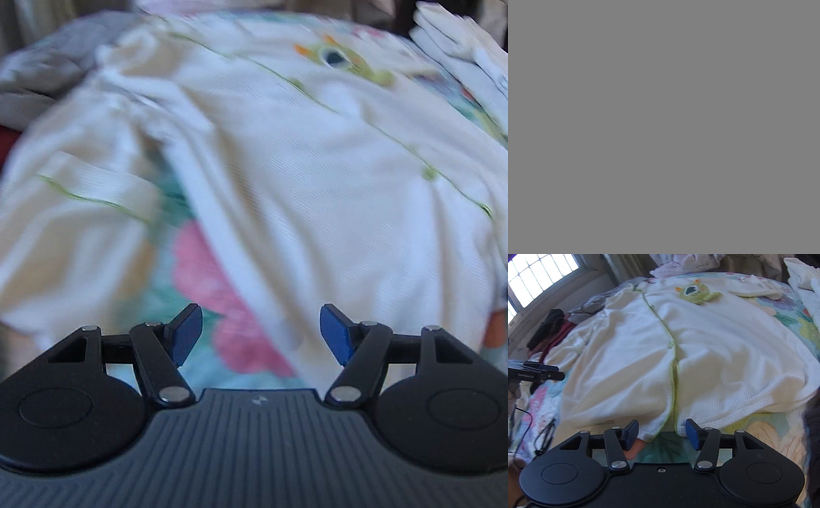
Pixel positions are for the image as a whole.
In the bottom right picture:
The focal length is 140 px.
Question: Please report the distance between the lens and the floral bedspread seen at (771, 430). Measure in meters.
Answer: approx. 0.132 meters

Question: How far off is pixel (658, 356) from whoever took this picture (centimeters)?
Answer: approx. 23.9 centimeters

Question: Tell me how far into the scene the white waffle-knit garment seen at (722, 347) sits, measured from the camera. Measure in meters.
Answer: approx. 0.211 meters

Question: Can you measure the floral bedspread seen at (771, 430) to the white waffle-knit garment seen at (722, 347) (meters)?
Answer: approx. 0.143 meters

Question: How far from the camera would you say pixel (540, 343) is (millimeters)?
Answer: approx. 603 millimeters

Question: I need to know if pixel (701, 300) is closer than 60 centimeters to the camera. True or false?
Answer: true

